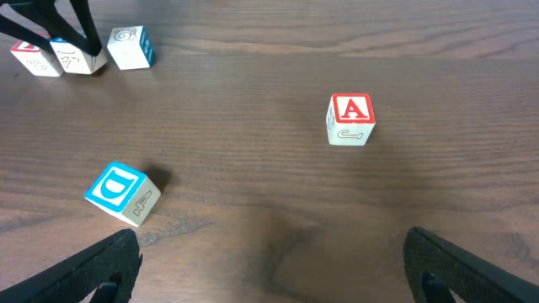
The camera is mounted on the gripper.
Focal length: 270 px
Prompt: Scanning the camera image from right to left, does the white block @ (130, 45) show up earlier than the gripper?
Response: No

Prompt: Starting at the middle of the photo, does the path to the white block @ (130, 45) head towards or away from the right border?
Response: Away from

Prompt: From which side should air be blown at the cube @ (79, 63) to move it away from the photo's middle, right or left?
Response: Right

